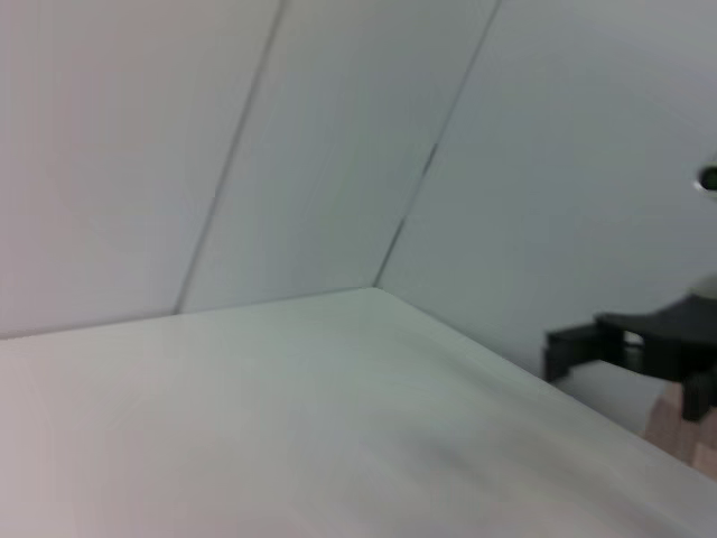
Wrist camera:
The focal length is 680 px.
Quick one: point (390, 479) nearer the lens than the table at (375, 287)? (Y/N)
Y

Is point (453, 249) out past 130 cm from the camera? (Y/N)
N

